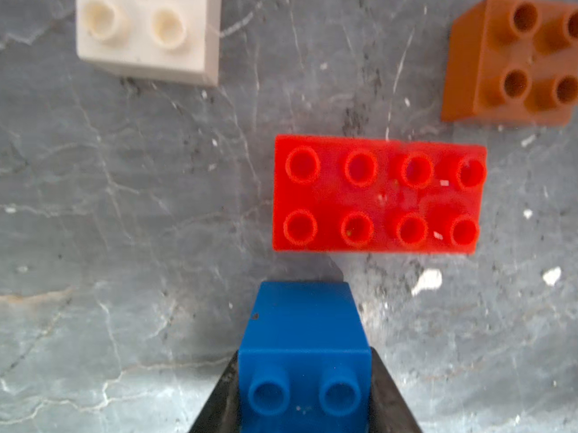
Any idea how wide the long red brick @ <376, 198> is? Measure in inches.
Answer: 1.2 inches
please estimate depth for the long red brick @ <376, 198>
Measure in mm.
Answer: 87 millimeters
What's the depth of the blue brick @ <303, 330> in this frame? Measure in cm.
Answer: 7.9 centimeters
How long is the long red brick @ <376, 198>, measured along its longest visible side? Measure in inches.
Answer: 2.5 inches
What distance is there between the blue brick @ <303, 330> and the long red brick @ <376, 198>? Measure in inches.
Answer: 1.6 inches
